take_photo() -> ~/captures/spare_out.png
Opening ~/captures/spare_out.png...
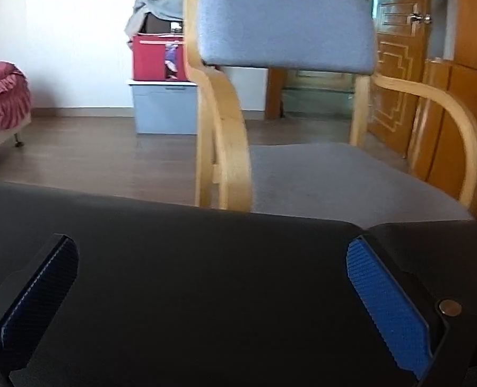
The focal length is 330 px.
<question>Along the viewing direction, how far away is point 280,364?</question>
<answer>The camera is separated from point 280,364 by 7.5 in.</answer>
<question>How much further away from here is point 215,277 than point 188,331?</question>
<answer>Point 215,277 sits deeper in the scene than point 188,331, by 1.9 in.</answer>
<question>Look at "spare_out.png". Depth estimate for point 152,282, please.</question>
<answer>The z-distance from the camera to point 152,282 is 9.8 in.</answer>
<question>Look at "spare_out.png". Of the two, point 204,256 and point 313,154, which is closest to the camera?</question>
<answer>Weighing point 204,256 against point 313,154 for camera distance, the nearer is point 204,256.</answer>
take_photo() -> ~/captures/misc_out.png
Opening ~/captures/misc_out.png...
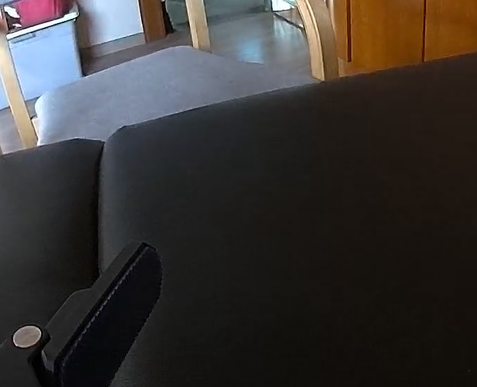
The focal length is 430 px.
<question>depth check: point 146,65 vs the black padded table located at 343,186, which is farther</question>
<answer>As for point 146,65 and the black padded table located at 343,186, the farther away is point 146,65.</answer>
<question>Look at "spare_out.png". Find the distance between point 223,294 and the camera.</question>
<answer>From the look of it, point 223,294 is 9.6 in from the camera.</answer>
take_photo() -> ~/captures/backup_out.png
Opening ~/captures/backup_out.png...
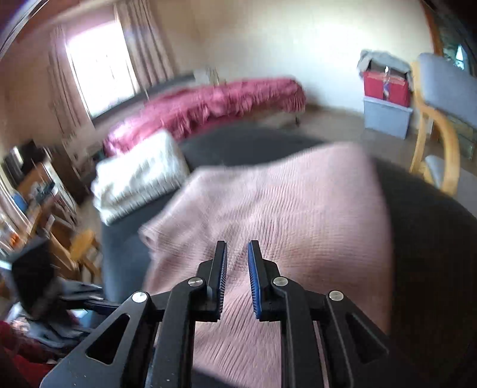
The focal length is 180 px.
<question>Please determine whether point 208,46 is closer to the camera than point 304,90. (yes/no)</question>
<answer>no</answer>
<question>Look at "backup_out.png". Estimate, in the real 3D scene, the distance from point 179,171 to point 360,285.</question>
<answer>The distance from point 179,171 to point 360,285 is 13.6 in.</answer>
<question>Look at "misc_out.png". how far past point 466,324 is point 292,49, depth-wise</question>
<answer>The additional distance from the camera to point 292,49, beyond point 466,324, is 73.7 in.</answer>
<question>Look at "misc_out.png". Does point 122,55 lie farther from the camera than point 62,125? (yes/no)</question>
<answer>yes</answer>
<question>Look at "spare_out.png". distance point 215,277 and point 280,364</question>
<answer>The distance from point 215,277 to point 280,364 is 3.7 in.</answer>
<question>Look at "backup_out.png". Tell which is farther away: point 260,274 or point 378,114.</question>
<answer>For point 260,274 versus point 378,114, the deeper object is point 378,114.</answer>
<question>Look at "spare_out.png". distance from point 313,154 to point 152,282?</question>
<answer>The straight-line distance between point 313,154 and point 152,282 is 22.0 in.</answer>
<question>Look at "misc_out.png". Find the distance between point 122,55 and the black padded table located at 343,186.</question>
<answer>The segment joining point 122,55 and the black padded table located at 343,186 has a length of 89.8 in.</answer>
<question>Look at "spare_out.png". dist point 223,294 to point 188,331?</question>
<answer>Taking depth into account, point 223,294 and point 188,331 are 1.7 in apart.</answer>
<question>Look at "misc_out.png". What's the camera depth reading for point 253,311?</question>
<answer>The distance between the lens and point 253,311 is 8.7 in.</answer>
